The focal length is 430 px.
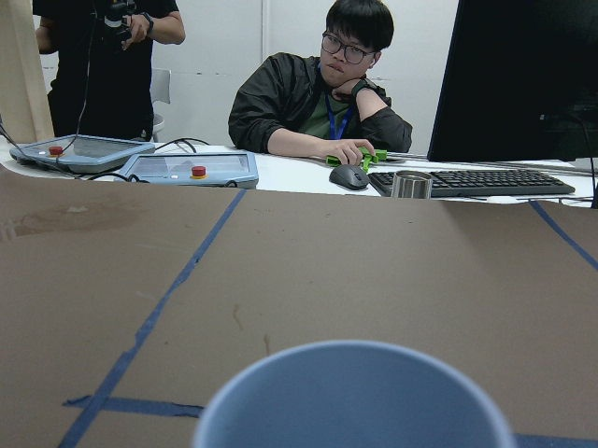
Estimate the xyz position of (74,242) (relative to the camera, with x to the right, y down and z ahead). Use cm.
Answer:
(-23.6, 2.1, 45.1)

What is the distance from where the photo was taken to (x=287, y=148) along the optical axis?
3.885ft

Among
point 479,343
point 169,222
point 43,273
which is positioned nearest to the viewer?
point 479,343

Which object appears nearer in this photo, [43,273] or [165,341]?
[165,341]

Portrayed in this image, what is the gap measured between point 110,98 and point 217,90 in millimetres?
948

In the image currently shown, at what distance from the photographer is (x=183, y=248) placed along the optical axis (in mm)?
445

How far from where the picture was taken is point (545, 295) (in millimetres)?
383

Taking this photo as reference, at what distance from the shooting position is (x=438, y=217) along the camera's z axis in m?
0.550

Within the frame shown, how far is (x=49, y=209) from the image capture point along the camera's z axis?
0.533m

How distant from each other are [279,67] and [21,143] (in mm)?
797

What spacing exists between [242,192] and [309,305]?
29.0 cm

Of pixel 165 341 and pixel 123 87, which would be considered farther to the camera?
pixel 123 87

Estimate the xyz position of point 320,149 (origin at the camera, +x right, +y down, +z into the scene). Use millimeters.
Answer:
(52, -192, 1139)

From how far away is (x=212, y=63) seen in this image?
94.52 inches

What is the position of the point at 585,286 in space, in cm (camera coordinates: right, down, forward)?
(26.4, 5.9, 39.9)

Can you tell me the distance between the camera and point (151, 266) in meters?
0.410

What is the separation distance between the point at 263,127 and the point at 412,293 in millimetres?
925

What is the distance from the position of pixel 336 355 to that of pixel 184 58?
2.518m

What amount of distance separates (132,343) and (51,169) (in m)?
0.873

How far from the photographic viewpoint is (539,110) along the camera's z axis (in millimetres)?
672

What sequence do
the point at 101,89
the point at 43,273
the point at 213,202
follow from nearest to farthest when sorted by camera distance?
the point at 43,273 < the point at 213,202 < the point at 101,89

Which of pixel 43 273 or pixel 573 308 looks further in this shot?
pixel 43 273

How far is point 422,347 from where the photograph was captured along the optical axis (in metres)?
0.311
